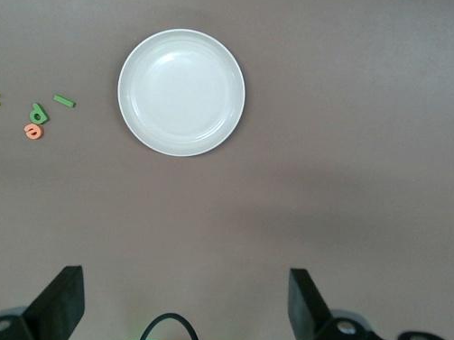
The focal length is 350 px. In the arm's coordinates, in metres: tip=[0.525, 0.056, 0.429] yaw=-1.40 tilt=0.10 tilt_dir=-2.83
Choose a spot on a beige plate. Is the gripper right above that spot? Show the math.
Beige plate: pixel (180, 93)
Where the gripper would land: (199, 131)
Offset right in the image ~ -0.030 m
Offset up in the image ~ 0.064 m
Image right, in the arm's axes = (cos(yaw), sin(yaw)) = (cos(-1.40), sin(-1.40)) = (0.170, -0.985)
Image up, in the arm's axes = (-sin(yaw), cos(yaw)) = (0.985, 0.170)
Move = offset right * image right + offset up * image up = -0.030 * (0.170, -0.985) + 0.064 * (0.985, 0.170) = (0.058, 0.040) m
New position = tip + move = (0.525, 0.056) + (0.058, 0.040) = (0.583, 0.096) m
Distance to move = sqrt(0.058**2 + 0.040**2) = 0.070 m
Lined up (within 0.02 m)? 0.070 >= 0.02, so no
